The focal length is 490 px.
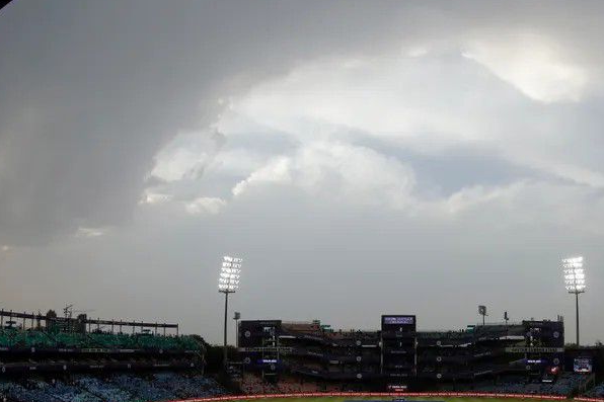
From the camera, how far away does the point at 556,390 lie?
63959 mm

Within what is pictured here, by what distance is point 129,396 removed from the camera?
205ft

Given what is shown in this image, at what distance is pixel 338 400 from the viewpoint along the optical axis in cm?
6457

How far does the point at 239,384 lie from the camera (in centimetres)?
7840

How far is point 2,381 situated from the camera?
190ft

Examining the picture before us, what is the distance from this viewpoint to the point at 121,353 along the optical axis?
75647 mm

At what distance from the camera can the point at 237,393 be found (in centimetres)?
7469

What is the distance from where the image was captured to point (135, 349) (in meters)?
77.8

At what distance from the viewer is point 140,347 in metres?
78.8
